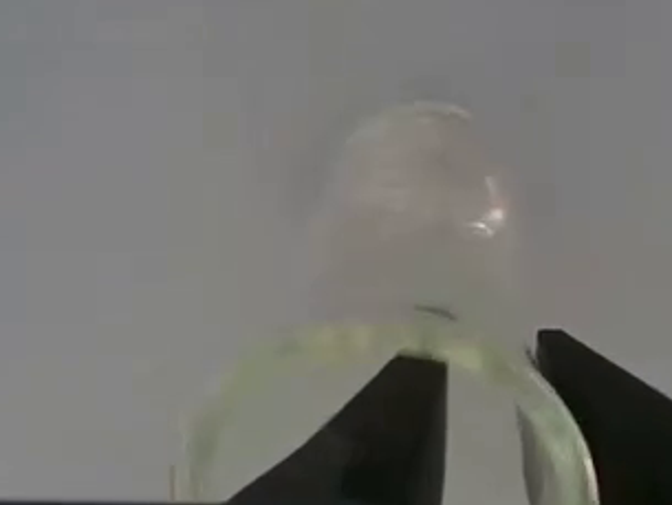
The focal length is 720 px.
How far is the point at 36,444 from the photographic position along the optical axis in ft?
0.783

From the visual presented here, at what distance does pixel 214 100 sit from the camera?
0.213 m

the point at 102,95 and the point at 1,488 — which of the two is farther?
the point at 1,488

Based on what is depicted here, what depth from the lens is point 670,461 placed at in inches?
2.48

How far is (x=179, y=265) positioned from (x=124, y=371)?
0.126 ft

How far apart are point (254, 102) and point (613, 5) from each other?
0.355 feet

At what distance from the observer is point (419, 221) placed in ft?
0.701

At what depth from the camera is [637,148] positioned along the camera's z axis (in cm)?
20.3

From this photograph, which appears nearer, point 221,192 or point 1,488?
point 221,192

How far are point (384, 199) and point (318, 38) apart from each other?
0.165 feet

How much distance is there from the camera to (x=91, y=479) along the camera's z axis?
239 mm

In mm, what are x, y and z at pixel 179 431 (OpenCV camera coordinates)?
(-48, 56, 233)

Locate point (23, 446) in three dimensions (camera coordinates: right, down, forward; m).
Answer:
(-0.098, 0.061, 0.239)

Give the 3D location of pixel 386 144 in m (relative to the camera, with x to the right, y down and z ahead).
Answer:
(0.016, -0.032, 0.210)

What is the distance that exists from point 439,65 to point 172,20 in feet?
0.255

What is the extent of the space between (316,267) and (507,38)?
3.48 inches

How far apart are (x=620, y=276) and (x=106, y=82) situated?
16.3 cm

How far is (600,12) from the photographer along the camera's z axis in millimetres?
197

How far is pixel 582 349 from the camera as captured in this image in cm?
9.5

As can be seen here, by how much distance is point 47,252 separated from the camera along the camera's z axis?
22.6 centimetres

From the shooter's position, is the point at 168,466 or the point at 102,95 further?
the point at 168,466
